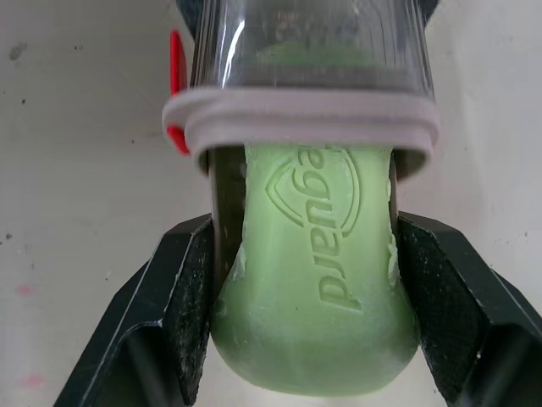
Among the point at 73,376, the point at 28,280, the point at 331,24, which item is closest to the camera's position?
the point at 73,376

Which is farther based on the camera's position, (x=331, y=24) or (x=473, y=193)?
(x=473, y=193)

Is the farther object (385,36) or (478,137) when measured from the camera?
(478,137)

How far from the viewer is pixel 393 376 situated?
0.075 m

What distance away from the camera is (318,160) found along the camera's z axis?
7.3cm

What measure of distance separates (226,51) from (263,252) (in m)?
0.047

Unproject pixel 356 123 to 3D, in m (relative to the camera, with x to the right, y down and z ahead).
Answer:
(0.017, -0.016, 0.067)

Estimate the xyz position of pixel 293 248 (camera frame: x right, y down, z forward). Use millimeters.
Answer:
(5, 10, 72)

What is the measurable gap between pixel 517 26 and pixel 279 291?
17.0cm

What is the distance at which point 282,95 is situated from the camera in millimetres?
67

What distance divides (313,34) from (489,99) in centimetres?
11.6

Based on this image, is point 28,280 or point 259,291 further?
point 28,280

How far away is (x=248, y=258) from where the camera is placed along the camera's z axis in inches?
2.95

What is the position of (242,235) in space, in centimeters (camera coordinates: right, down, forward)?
(-0.7, 0.7, 7.8)

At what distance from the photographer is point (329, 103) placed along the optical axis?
0.067 m

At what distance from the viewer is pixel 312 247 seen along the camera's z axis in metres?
0.072

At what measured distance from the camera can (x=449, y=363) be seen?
0.218 ft

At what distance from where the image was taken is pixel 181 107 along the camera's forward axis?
0.235 ft

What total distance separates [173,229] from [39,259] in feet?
0.281

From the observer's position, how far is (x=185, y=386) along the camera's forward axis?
0.067 meters

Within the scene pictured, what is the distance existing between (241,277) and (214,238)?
0.015 metres

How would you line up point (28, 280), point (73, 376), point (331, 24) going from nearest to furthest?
point (73, 376)
point (331, 24)
point (28, 280)

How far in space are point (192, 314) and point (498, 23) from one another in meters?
0.179
